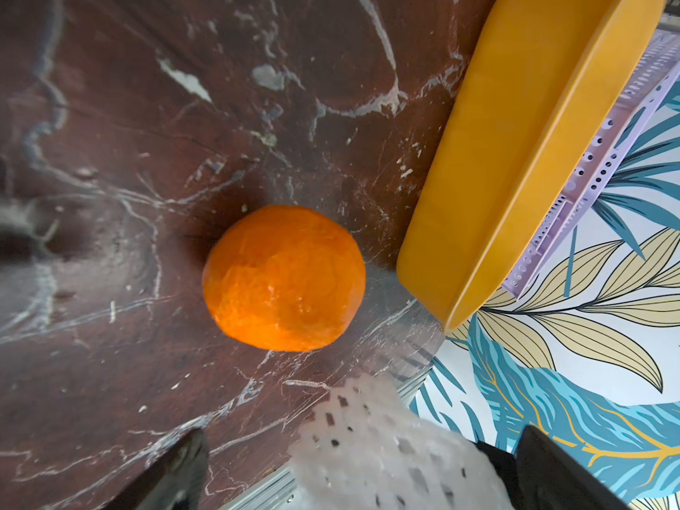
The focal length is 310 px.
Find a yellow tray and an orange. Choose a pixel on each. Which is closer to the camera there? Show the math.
Yellow tray: pixel (563, 38), depth ≈ 15.1 cm
Orange: pixel (284, 278), depth ≈ 10.6 cm
Compare the depths: 10.6 < 15.1
Answer: orange
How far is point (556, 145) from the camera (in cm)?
28.8
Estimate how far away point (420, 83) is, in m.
0.17
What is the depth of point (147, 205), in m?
0.10
